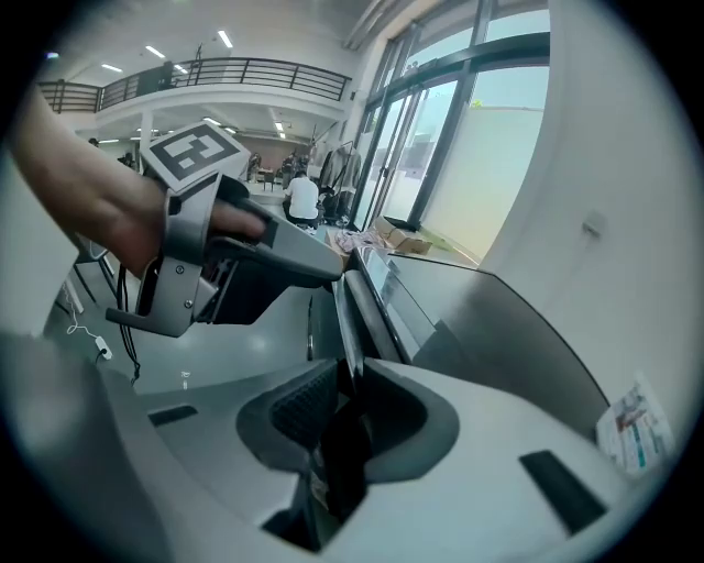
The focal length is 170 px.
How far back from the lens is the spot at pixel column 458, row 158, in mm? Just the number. 1115
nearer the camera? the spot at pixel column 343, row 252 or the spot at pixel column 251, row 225 spot at pixel column 251, row 225
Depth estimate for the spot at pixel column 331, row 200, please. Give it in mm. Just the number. 2751
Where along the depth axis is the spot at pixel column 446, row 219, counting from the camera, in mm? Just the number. 1287
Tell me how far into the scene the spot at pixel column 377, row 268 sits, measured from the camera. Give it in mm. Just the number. 218
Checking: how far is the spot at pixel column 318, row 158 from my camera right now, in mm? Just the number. 3766
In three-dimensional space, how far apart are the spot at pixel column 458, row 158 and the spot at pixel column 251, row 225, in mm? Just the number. 1747
